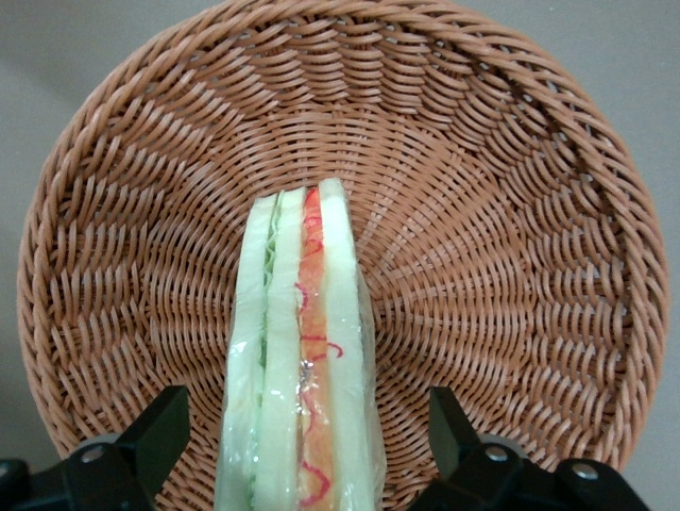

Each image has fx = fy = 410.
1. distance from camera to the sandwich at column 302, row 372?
approximately 13.9 cm
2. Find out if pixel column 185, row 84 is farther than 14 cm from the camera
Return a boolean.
true
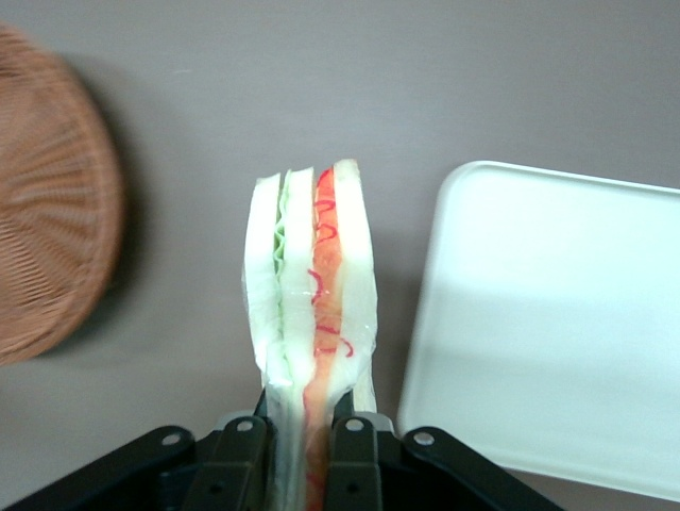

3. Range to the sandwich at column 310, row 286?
approximately 14.6 cm
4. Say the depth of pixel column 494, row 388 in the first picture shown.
approximately 22.5 cm
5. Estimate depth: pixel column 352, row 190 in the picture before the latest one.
approximately 21.5 cm
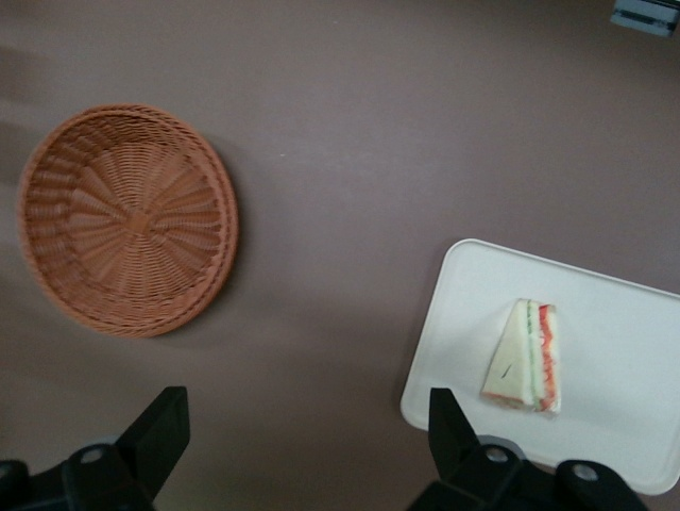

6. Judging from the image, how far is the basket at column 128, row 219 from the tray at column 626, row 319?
approximately 67.5 cm
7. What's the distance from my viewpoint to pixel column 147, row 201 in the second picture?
approximately 37.7 cm
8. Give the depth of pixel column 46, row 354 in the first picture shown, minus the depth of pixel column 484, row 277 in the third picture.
-34.4 cm
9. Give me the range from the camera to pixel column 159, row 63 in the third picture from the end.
approximately 17.3 cm
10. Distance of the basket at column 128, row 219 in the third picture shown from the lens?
approximately 55.7 cm
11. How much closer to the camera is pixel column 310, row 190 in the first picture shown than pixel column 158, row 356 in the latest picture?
39.8 cm
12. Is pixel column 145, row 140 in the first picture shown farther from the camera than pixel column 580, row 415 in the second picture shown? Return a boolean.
false
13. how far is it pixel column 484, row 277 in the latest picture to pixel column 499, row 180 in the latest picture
approximately 12.8 cm
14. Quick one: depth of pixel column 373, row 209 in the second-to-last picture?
approximately 36.1 cm
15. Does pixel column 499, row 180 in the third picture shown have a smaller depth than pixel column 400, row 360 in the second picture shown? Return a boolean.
false
